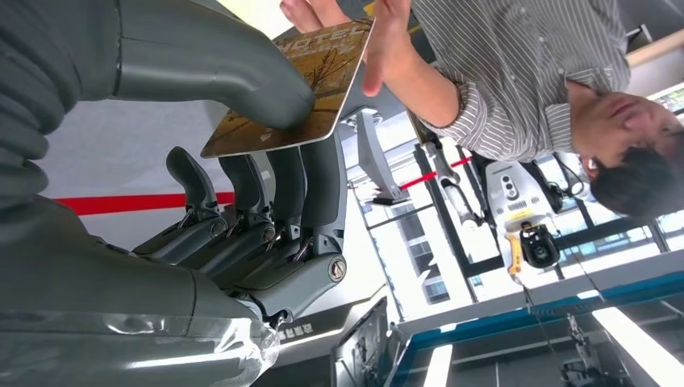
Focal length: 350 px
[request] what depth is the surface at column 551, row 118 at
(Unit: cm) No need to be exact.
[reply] 63 centimeters
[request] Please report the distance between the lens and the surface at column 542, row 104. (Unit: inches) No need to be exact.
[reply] 25 inches
